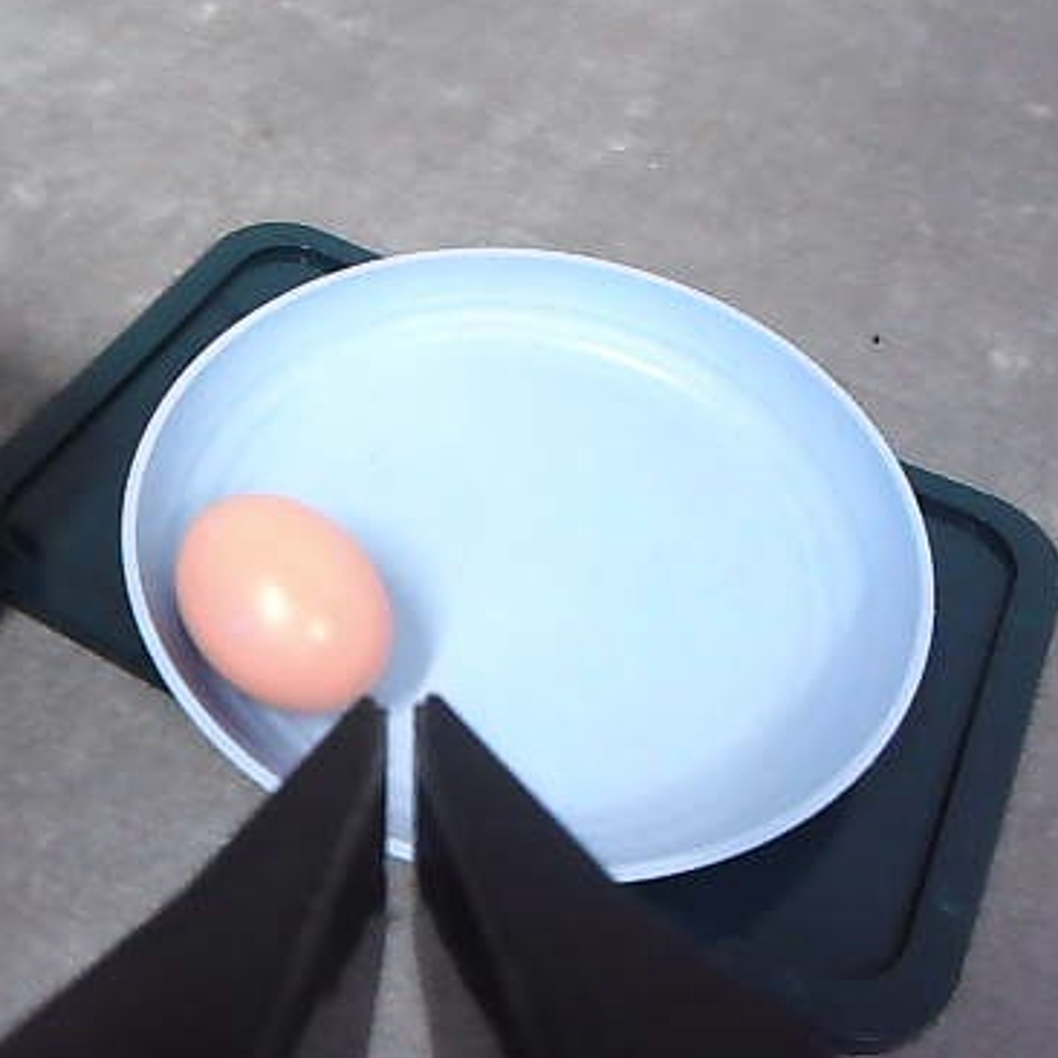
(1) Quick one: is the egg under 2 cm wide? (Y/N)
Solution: N
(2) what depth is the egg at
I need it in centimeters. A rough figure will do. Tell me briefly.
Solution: 29 cm from the camera.
